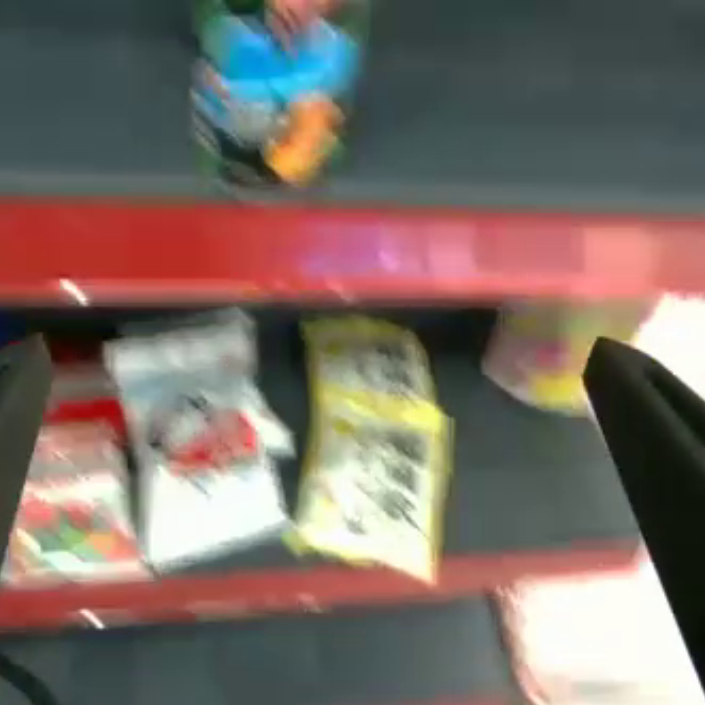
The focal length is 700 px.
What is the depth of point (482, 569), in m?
0.682
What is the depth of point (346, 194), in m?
0.305
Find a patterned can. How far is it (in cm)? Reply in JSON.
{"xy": [275, 86], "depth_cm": 25.8}
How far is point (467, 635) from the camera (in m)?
1.024
